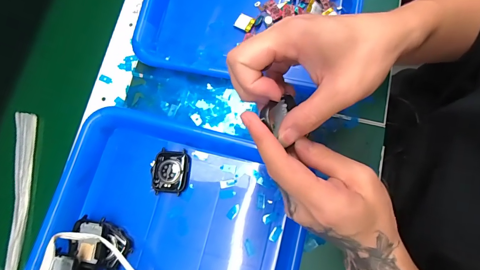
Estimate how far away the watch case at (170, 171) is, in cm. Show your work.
Opposite edges: (164, 148), (164, 192)
Physical size ≈ 4.7 cm
Size in pixels = 192 − 148 = 44 px
Focal length ≈ 300 px
Distance from the camera = focal length × physical size ÷ size in pixels = 300 × 4.7 ÷ 44 = 32.0 cm
